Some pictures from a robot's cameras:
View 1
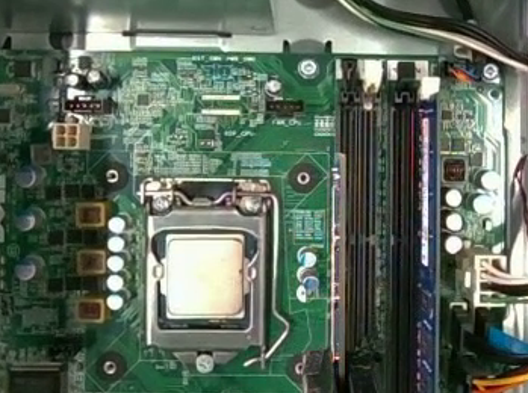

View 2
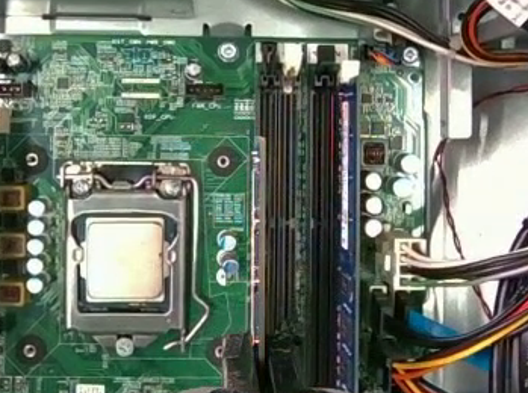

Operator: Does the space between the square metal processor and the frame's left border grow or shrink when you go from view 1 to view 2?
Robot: shrink
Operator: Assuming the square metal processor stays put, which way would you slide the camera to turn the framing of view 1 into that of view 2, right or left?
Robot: right
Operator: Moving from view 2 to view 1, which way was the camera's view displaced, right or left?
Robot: left
